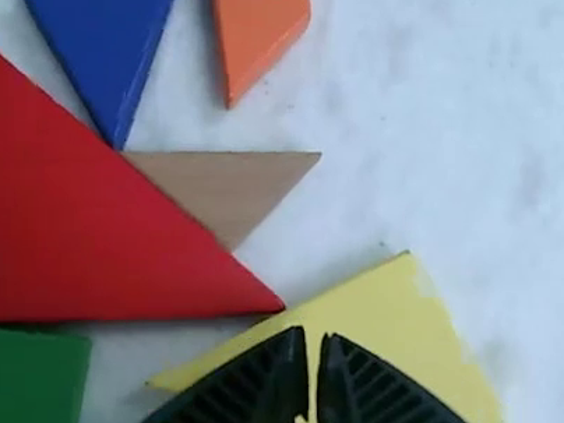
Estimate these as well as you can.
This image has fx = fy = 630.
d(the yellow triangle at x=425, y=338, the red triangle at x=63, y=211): 0.090 metres
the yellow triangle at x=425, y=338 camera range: 0.153 metres
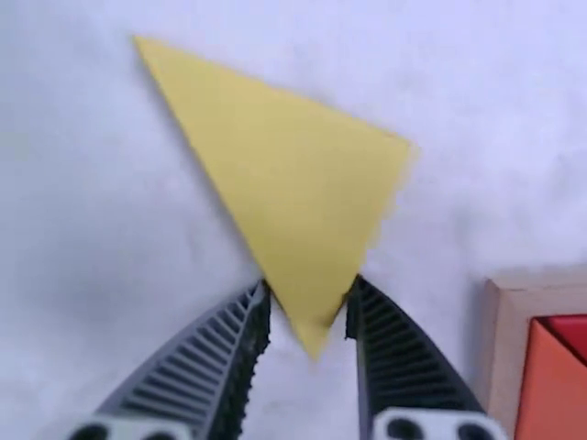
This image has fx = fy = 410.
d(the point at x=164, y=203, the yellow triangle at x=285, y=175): 0.037 metres
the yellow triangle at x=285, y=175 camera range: 0.106 metres
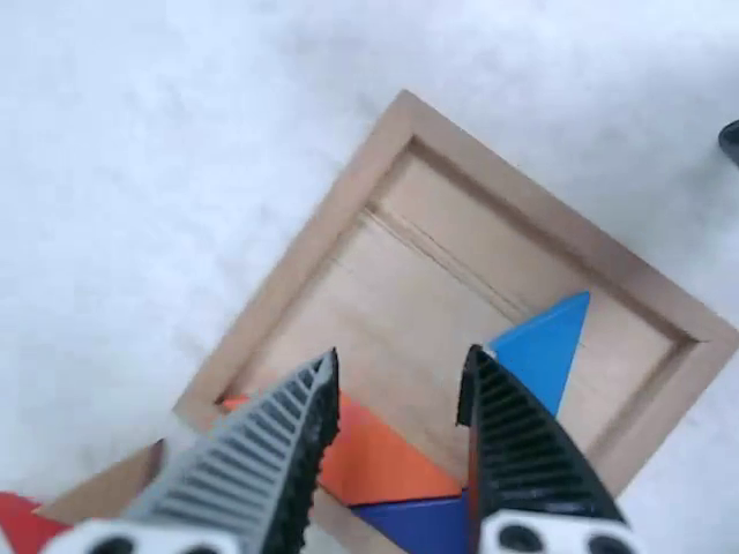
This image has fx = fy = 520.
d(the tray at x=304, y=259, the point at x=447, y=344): 0.051 metres
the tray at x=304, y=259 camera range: 0.160 metres
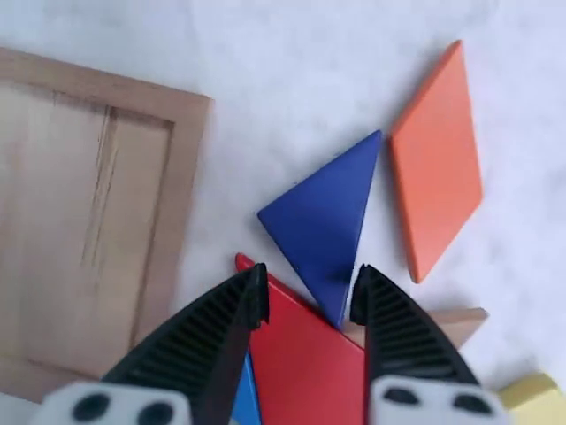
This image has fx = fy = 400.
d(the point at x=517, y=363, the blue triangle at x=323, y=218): 0.084 metres
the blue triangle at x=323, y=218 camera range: 0.125 metres
